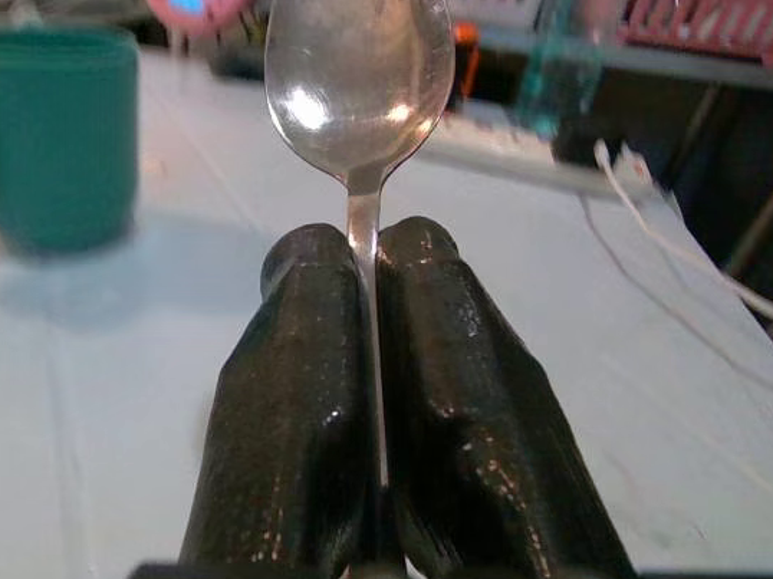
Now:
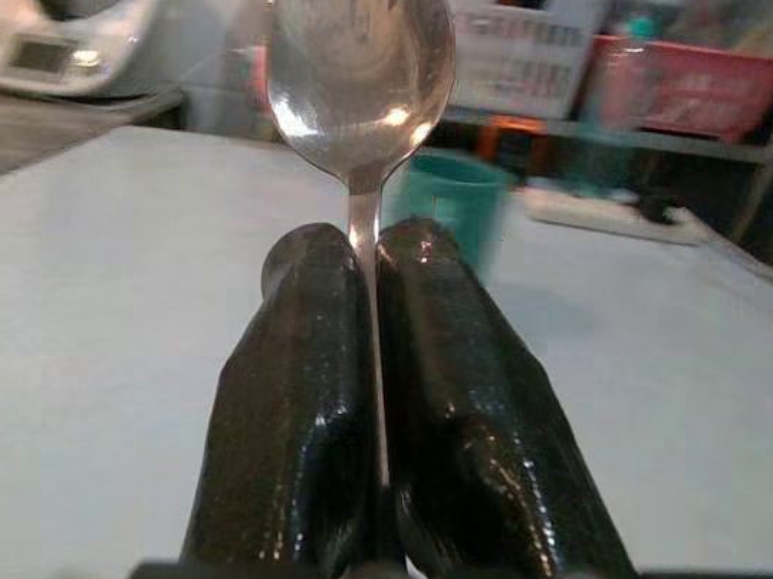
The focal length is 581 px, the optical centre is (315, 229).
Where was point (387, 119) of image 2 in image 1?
moved
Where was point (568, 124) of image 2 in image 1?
[528, 35]
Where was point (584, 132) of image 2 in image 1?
[542, 46]
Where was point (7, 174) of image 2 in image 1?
out of view
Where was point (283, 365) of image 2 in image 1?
on the gripper
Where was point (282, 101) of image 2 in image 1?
moved
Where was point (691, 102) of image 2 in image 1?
[720, 6]
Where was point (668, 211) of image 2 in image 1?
[593, 151]
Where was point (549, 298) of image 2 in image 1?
[254, 254]
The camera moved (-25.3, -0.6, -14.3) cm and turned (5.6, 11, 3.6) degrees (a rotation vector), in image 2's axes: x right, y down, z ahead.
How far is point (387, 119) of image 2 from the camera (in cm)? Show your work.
Match in image 1: it moved, so can't triangulate
Depth by eye ≈ 11.4 cm
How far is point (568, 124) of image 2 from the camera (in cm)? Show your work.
Match in image 1: (528, 35)
Lens distortion: small
Corrected for the turn = (528, 35) rotated by (-5.6, -11, -3.6) degrees = (395, 95)
Shift in x = 395 - 568 = -173 px
Pixels from centre = 395 - 315 = 80 px
Depth = (focal length × move right - pixels from centre × move ahead) / shift = (581 × (-25.3) - 80 × (-14.3)) / (-173) = (-14699.3 - (-1144)) / (-173) = -13555.3 / (-173) = 78.4 cm
